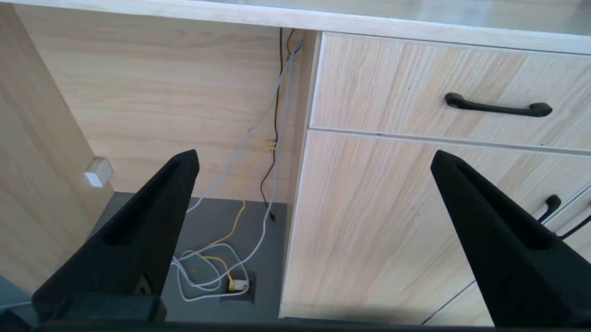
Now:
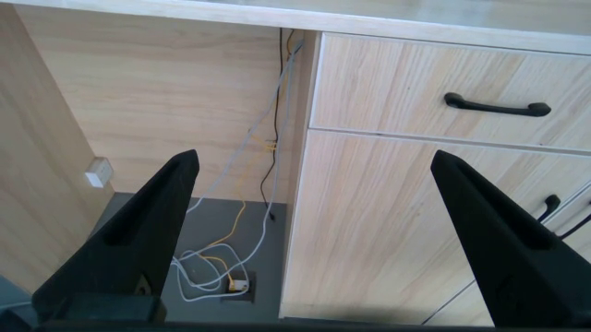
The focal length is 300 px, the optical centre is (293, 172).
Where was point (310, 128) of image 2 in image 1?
[310, 128]
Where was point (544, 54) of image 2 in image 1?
[545, 54]
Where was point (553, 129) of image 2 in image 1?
[554, 129]
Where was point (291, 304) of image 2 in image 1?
[291, 304]
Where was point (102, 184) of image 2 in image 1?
[101, 184]
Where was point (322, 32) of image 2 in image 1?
[323, 32]
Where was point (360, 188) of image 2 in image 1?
[360, 188]
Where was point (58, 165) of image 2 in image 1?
[58, 165]
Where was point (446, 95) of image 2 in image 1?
[447, 95]
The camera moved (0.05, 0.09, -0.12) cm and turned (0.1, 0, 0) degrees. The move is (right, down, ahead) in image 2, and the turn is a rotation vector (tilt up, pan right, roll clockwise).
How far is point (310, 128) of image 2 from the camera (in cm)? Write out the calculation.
Match in image 1: (310, 128)
Lens distortion: small
Without the rotation = (310, 128) rotated by (-0.1, 0, 0) degrees = (310, 129)
Parallax in y = 129 − 128 = 1 px, too small to triangulate
Depth ≈ 41.0 cm
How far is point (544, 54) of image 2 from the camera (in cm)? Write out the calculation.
Match in image 1: (545, 54)
Lens distortion: too large to triangulate
Depth ≈ 32.0 cm
